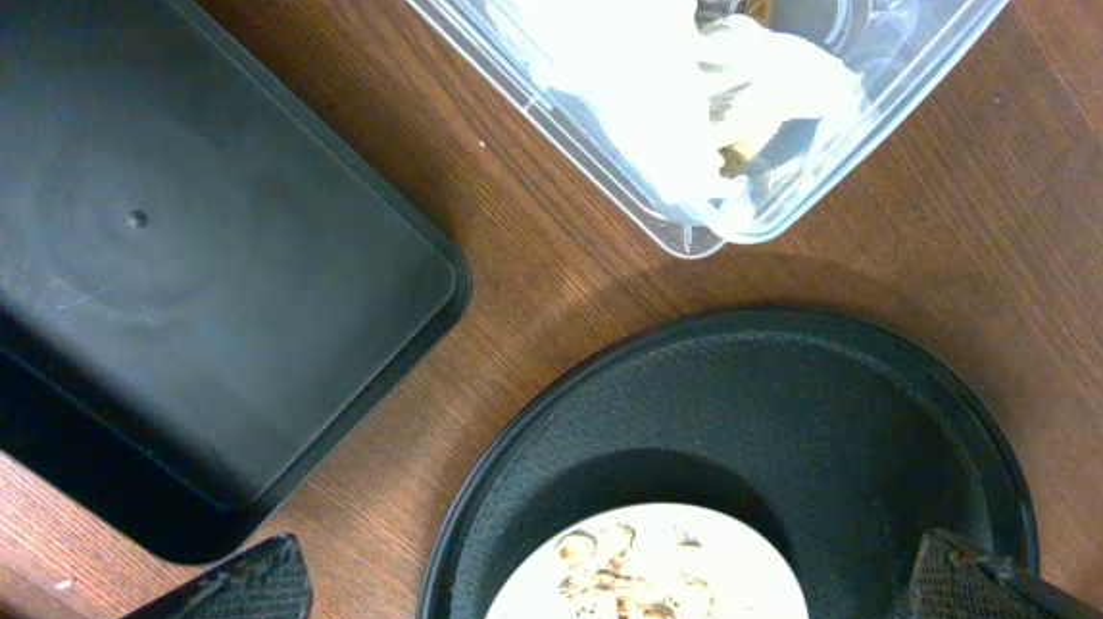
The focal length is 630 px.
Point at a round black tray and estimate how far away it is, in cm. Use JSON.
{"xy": [779, 418], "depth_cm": 34.9}
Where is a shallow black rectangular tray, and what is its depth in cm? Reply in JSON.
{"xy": [233, 283], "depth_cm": 29.0}
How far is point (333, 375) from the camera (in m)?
0.30
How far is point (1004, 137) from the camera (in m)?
0.35
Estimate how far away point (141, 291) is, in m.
0.28
